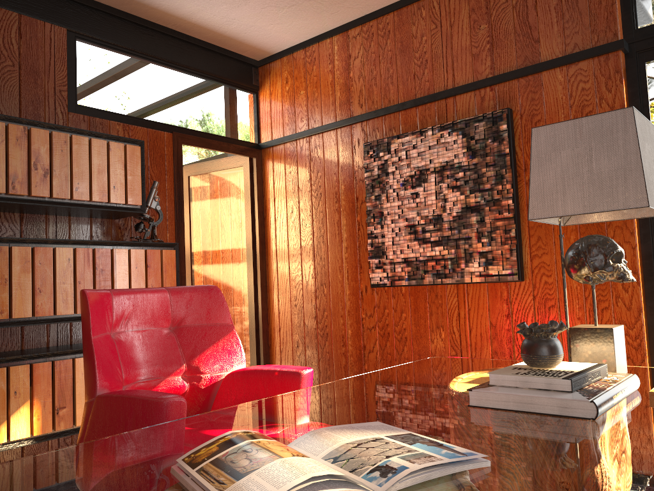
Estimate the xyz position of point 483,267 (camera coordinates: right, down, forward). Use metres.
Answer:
(0.80, 0.11, 2.89)

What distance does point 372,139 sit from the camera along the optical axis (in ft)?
11.3

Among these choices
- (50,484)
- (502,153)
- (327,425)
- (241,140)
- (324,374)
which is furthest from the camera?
(241,140)

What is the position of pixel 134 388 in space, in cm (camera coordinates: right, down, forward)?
(-67, 50, 198)

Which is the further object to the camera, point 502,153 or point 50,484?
point 502,153

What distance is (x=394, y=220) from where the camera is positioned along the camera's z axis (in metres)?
3.26

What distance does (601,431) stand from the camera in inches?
41.5

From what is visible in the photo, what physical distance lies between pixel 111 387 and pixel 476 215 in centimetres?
194

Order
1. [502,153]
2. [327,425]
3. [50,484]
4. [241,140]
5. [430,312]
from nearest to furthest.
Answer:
[50,484] → [327,425] → [502,153] → [430,312] → [241,140]

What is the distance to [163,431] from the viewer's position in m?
1.21

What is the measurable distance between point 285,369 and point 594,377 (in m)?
0.97

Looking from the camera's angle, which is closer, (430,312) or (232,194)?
(430,312)

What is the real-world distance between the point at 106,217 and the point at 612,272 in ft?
8.22

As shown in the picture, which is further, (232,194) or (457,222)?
(232,194)

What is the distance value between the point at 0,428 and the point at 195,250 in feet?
6.93

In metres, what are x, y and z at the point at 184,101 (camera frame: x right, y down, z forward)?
(-0.92, -0.92, 3.63)

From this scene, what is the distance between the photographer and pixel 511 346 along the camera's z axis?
9.35ft

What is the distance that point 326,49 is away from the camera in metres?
3.71

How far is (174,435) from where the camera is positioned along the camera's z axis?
1174 mm

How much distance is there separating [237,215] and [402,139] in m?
1.46

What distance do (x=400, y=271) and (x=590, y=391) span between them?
200 centimetres

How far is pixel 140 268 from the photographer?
2.92 m

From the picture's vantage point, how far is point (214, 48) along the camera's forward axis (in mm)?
3802
